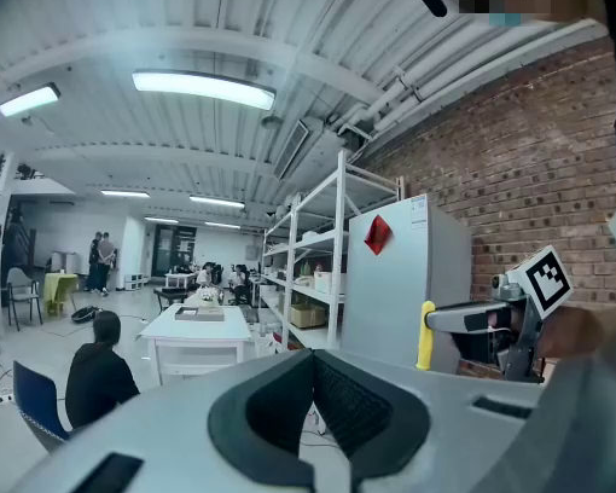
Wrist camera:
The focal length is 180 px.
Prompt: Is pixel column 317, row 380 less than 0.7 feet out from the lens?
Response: Yes.

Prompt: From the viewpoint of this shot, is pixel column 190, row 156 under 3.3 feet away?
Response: No.

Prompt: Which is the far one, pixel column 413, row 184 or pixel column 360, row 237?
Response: As for pixel column 413, row 184 and pixel column 360, row 237, the farther away is pixel column 413, row 184.

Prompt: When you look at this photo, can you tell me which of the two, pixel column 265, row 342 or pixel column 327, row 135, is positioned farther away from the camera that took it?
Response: For pixel column 265, row 342 versus pixel column 327, row 135, the deeper object is pixel column 265, row 342.

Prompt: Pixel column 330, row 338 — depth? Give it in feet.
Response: Relative to the camera, pixel column 330, row 338 sits at a depth of 3.3 feet.

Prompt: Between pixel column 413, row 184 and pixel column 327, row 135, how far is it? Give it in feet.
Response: As the crow flies, pixel column 327, row 135 to pixel column 413, row 184 is 3.2 feet.

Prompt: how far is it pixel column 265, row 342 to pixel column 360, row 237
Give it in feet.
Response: The 3D distance between pixel column 265, row 342 and pixel column 360, row 237 comes to 6.1 feet.

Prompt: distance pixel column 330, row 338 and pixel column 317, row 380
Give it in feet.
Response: Between pixel column 330, row 338 and pixel column 317, row 380, the distance is 3.5 feet.

